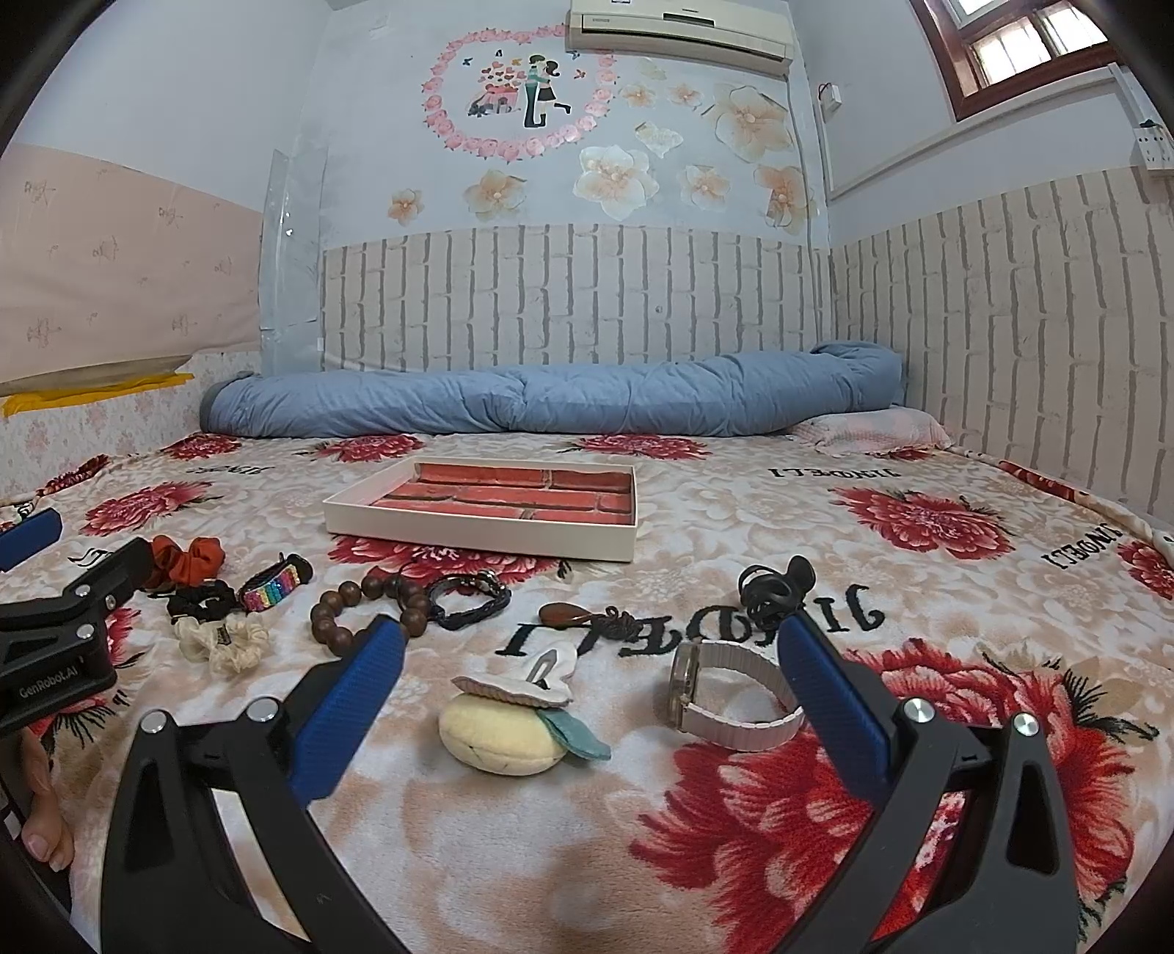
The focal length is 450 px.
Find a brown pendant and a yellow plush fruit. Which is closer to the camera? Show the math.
Brown pendant: pixel (556, 614), depth: about 30.8 cm
Yellow plush fruit: pixel (495, 737), depth: about 15.2 cm
Compare the depths: 15.2 < 30.8
Closer: yellow plush fruit
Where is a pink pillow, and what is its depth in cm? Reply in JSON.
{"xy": [894, 428], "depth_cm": 89.5}
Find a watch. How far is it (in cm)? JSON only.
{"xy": [715, 654], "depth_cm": 23.0}
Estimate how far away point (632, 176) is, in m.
1.266
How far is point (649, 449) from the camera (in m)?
0.869
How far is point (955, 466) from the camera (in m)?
0.736
